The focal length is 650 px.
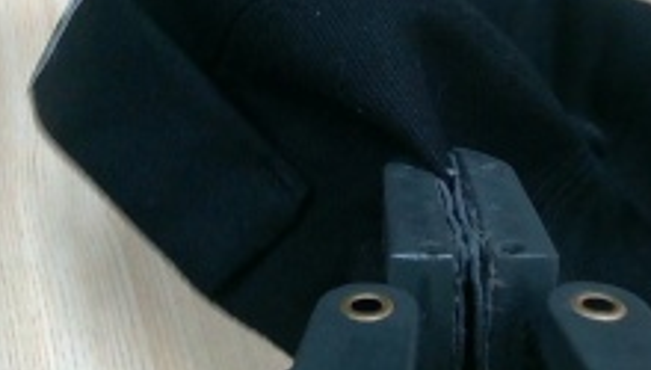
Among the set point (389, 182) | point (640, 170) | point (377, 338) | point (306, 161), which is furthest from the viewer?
point (640, 170)

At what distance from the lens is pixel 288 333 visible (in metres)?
0.14

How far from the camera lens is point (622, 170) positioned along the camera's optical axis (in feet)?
0.60

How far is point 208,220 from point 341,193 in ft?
0.09

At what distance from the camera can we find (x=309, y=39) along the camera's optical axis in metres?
0.11

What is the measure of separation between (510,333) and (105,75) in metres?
0.09

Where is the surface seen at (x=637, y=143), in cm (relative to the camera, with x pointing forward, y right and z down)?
(18.2, 9.2, -1.2)

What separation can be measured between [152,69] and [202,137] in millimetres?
15

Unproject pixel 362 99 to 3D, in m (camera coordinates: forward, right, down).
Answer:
(0.114, 0.007, -0.015)

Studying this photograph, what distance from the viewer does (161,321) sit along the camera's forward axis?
17.9 centimetres

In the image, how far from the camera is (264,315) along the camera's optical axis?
0.448 feet

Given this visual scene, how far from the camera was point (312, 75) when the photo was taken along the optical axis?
0.375 ft

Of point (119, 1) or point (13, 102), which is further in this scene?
point (13, 102)

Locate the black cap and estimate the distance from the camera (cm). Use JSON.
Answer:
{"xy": [531, 90], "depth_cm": 13.6}

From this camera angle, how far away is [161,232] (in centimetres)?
13.5

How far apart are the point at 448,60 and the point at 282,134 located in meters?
0.04

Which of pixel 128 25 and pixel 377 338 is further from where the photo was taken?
pixel 128 25

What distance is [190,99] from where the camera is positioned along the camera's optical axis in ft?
0.40
